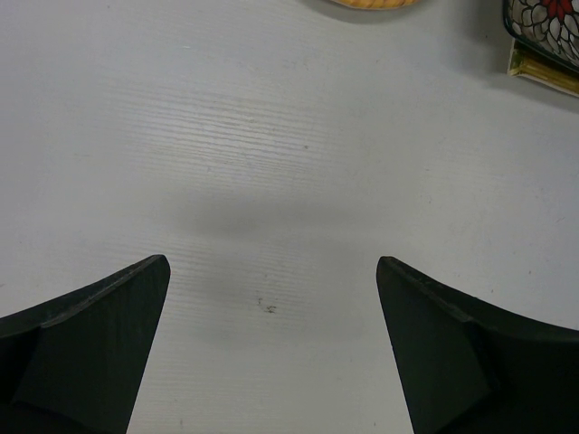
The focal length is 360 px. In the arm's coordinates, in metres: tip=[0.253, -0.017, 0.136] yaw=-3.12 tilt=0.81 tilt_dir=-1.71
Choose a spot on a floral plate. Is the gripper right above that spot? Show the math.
Floral plate: pixel (545, 24)
Spot straight below the gripper: (251, 231)
Gap right in the picture ~ 0.198 m
Gap up in the picture ~ 0.146 m
Picture right, in the arm's axes = (cos(yaw), sin(yaw)) = (cos(-3.12), sin(-3.12)) = (-1.000, -0.022)
Picture up, in the arm's axes = (-sin(yaw), cos(yaw)) = (0.022, -1.000)
Move = gap right * picture right + gap up * picture up = 0.198 * (-1.000, -0.022) + 0.146 * (0.022, -1.000) = (-0.195, -0.150) m
New position = tip + move = (0.253, -0.017) + (-0.195, -0.150) = (0.058, -0.167) m
Distance to move = sqrt((-0.195)**2 + (-0.150)**2) = 0.246 m
Lined up (within 0.02 m)? 0.246 >= 0.02, so no
